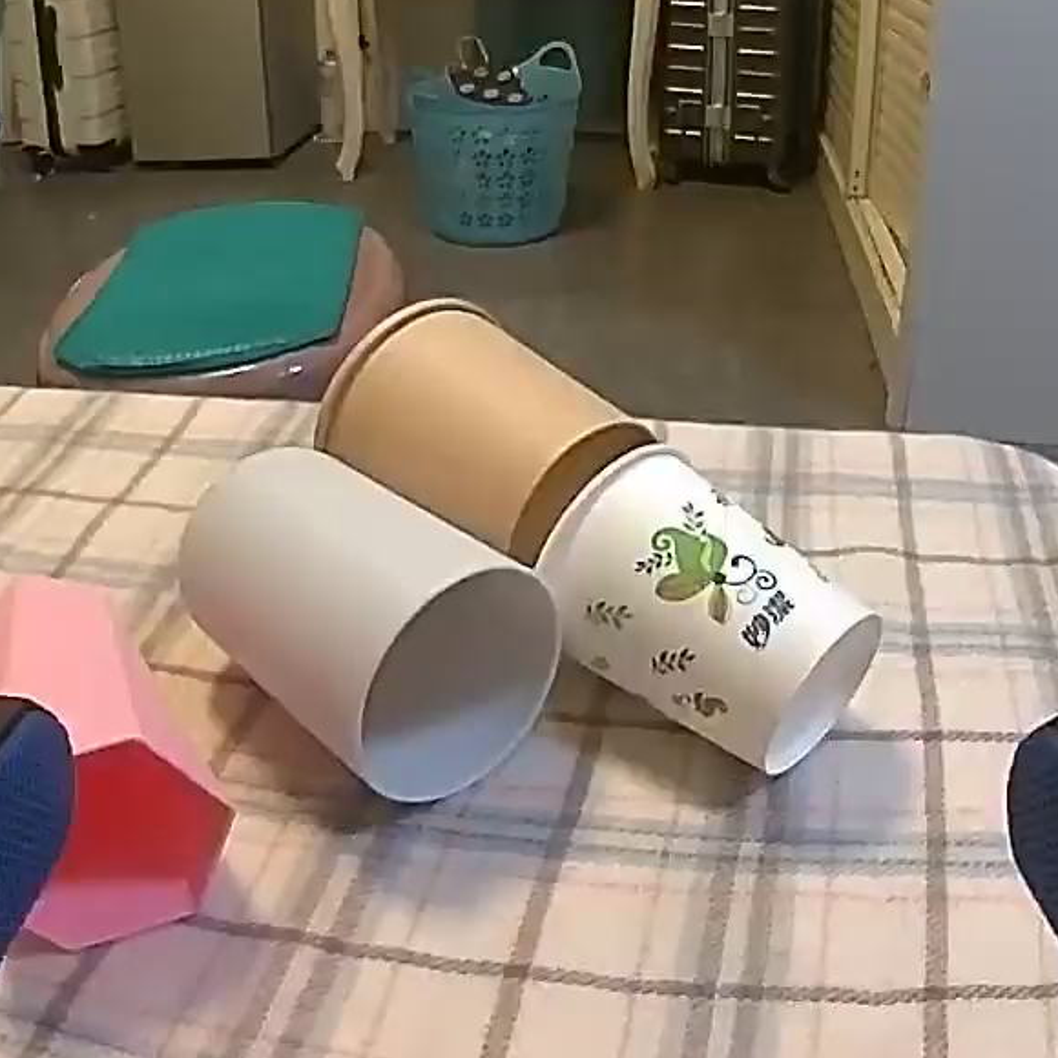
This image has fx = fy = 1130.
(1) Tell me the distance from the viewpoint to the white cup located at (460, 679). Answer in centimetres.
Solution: 30.7 centimetres
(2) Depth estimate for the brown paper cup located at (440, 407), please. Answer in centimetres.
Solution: 35.2 centimetres
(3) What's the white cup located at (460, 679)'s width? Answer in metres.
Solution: 0.064 metres
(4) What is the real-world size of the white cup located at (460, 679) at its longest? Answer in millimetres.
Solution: 114 millimetres
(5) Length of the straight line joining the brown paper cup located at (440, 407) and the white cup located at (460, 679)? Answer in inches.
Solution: 3.5 inches
